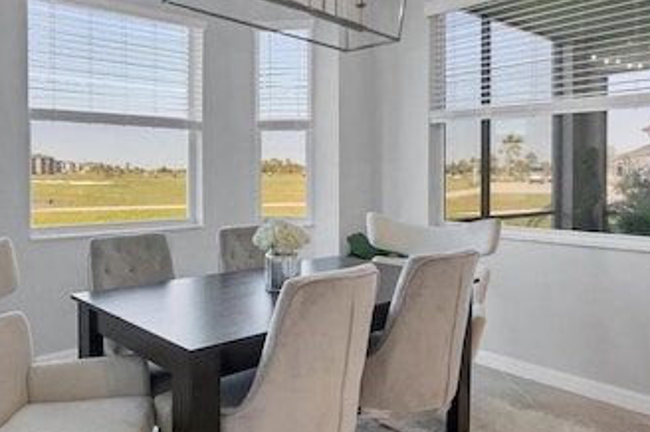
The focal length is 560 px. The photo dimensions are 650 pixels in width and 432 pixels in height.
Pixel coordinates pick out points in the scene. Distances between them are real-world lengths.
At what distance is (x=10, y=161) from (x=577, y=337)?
3606 millimetres

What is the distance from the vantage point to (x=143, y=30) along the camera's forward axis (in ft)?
12.7

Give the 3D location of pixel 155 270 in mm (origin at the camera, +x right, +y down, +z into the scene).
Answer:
(-932, 297, 2960)

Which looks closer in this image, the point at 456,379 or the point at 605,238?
the point at 456,379

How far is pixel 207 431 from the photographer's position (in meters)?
1.72

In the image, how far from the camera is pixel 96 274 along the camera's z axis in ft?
8.89

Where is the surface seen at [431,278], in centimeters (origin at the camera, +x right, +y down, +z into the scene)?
(38, 23, 233)

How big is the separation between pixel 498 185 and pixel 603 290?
895mm

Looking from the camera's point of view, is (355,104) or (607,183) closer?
(607,183)

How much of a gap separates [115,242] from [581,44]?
3014mm

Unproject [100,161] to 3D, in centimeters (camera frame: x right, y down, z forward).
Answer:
(-161, -38, 373)

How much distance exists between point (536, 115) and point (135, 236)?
2675mm

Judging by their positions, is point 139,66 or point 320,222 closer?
point 139,66

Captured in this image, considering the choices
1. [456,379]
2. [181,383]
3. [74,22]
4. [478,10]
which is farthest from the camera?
[478,10]

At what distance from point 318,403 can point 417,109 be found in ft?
9.76

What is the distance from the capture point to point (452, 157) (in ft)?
14.3

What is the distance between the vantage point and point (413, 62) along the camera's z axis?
435 centimetres

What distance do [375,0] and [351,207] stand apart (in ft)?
5.49

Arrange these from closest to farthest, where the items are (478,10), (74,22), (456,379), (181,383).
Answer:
1. (181,383)
2. (456,379)
3. (74,22)
4. (478,10)

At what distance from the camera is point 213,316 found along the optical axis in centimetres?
212

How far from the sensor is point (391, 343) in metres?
2.35

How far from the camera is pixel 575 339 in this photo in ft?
12.5

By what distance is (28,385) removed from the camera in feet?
6.34
